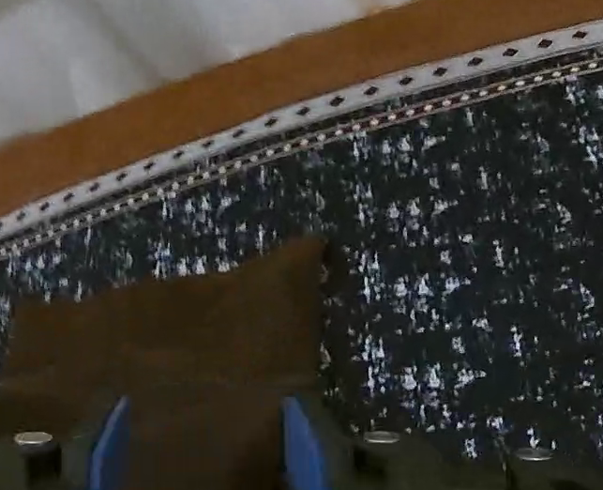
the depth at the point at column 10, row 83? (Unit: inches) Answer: roughly 21.9 inches
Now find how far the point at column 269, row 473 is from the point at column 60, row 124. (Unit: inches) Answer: roughly 16.2 inches
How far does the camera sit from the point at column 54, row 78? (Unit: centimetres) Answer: roughly 55.3 centimetres
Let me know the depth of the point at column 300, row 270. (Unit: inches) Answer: roughly 13.6 inches
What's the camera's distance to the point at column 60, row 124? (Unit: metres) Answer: roughly 0.587 metres
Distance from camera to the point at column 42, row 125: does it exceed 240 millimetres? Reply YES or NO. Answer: YES
